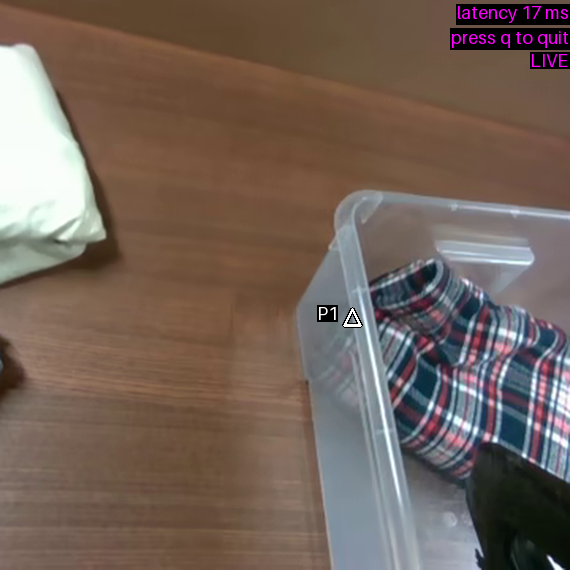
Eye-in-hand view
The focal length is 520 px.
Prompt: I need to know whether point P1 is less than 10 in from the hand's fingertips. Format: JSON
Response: {"estimate": true}

